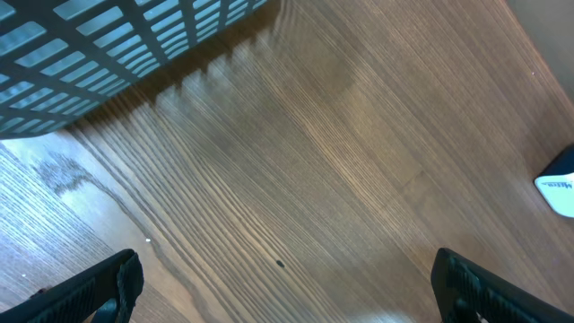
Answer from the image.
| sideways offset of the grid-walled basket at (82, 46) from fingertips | left 5 inches |
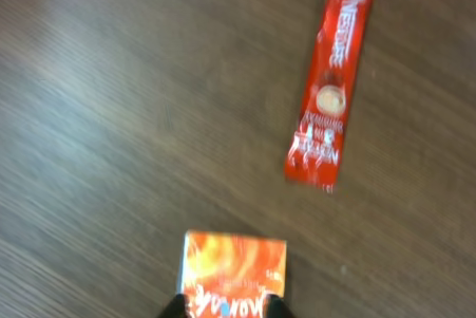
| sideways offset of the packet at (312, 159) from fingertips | right 2 inches |
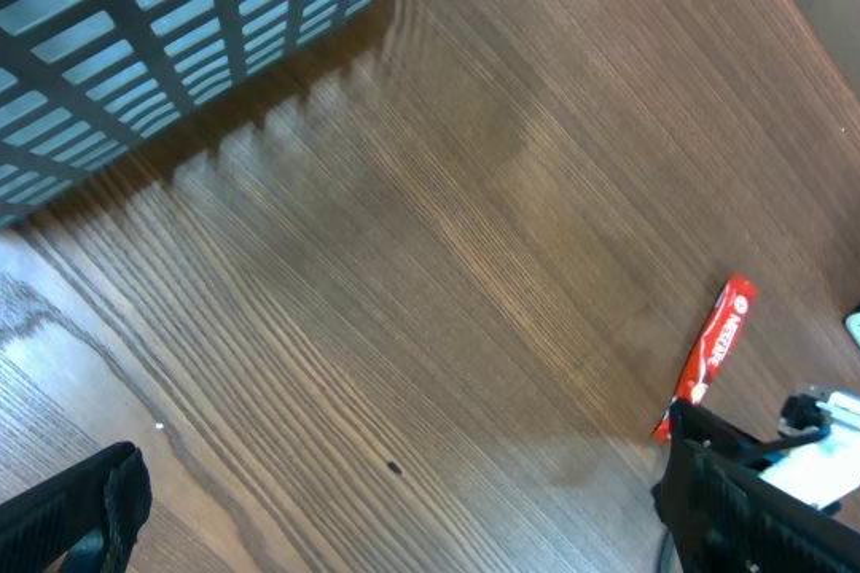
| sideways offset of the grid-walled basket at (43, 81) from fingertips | left 5 inches |
